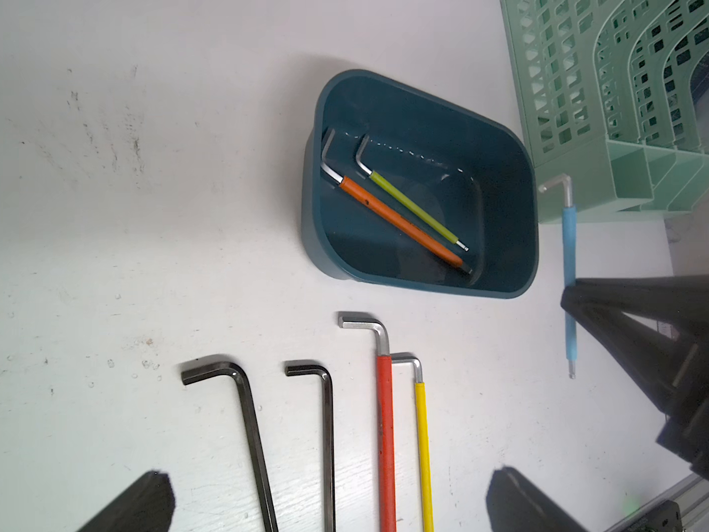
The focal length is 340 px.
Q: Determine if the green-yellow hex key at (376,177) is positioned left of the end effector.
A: no
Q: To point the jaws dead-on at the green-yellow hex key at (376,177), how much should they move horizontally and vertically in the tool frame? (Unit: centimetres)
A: Move the gripper 4.4 centimetres right and 3.4 centimetres up.
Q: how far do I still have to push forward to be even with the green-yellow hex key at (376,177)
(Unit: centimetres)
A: That'd be 28.6 centimetres.
